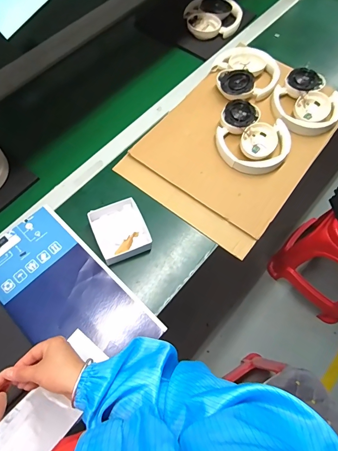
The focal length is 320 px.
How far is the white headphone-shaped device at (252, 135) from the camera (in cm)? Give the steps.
Edges: (214, 137), (291, 137)
Physical span ≈ 16.9 cm
Span in pixels = 291 - 214 = 77 px
Depth = focal length · physical span / span in pixels = 320 · 16.9 / 77 = 70.2 cm
